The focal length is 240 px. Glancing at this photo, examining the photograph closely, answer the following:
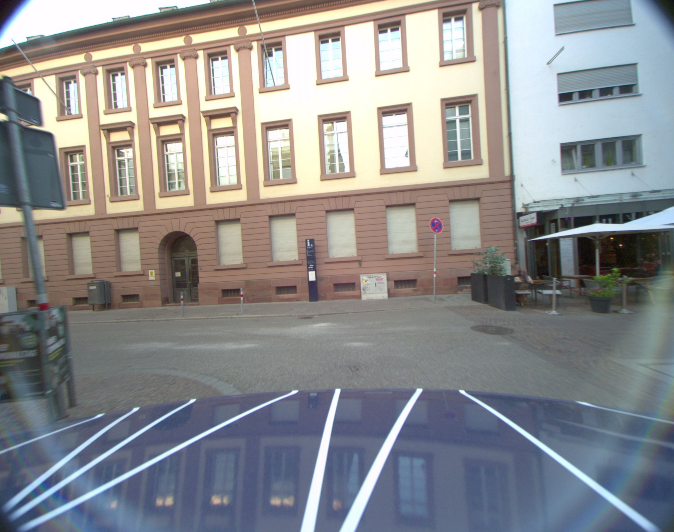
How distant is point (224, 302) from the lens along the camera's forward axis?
37.8ft

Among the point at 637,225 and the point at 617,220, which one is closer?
the point at 637,225

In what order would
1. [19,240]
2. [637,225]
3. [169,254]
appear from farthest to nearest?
[169,254]
[637,225]
[19,240]

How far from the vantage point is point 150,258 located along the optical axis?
12.0m

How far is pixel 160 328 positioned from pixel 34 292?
1060 centimetres

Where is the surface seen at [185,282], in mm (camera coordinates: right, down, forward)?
(-8710, 951, 13935)

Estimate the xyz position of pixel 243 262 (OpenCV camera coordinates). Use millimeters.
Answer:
(-4412, -179, 11401)

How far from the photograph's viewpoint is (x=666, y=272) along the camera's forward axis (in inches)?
374

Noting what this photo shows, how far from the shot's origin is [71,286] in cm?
1250

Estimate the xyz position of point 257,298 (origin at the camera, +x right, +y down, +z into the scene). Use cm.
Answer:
(-371, 152, 1129)

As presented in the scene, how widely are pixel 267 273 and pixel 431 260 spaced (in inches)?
293

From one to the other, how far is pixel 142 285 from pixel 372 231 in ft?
38.1

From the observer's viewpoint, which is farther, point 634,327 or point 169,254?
point 169,254

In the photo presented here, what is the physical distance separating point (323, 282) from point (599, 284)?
28.8 feet

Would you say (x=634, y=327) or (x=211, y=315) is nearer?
(x=634, y=327)

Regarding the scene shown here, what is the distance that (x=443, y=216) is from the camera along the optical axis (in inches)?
408

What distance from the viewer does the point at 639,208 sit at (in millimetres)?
9550

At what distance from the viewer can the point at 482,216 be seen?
10.2 meters

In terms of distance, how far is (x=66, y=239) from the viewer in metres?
12.5

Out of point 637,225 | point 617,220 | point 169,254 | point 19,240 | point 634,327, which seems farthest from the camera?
point 169,254

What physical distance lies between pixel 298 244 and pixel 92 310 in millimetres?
10882

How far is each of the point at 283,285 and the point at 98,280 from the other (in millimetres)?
9713

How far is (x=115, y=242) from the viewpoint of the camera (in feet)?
40.5
